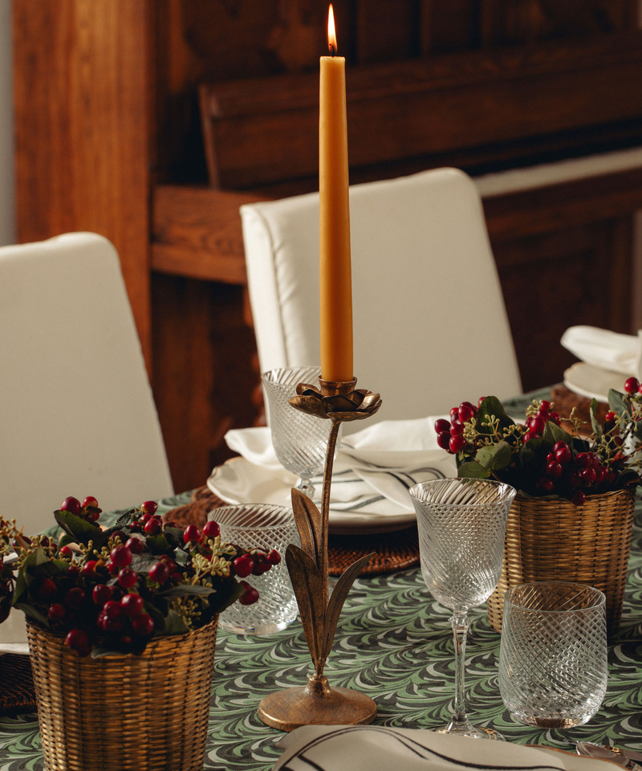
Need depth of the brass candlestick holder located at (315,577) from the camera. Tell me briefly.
About 4.0 feet from the camera.
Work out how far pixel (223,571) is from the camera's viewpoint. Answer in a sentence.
It's roughly 3.7 feet from the lens.
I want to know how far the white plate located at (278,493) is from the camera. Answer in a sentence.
It's roughly 5.2 feet from the lens.
